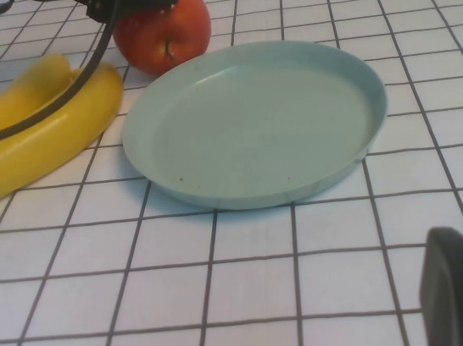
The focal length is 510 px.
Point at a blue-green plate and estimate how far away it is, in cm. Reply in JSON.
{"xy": [255, 119], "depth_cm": 40.0}
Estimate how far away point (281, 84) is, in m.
0.432
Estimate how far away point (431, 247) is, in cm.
11.7
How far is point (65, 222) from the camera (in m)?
0.349
